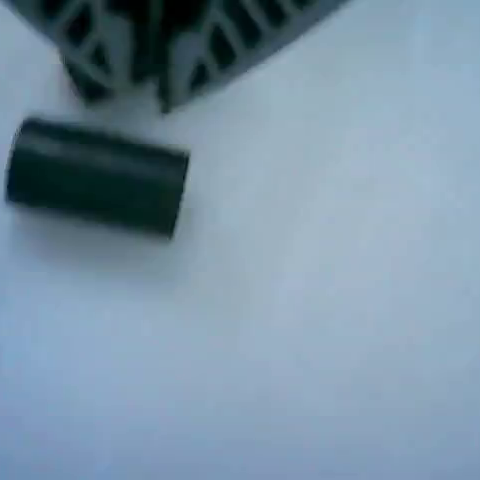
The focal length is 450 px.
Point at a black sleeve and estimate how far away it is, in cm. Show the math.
Pixel: (97, 178)
Opposite edges: (9, 156), (182, 194)
Apparent size = √((182 - 9)² + (194 - 156)²) = 177 px
Actual size ≈ 4.1 cm
Distance from the camera = focal length · actual size / apparent size = 450 · 4.1 / 177 = 10.4 cm
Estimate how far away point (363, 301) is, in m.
0.156
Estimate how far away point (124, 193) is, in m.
0.111
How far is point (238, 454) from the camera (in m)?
0.156
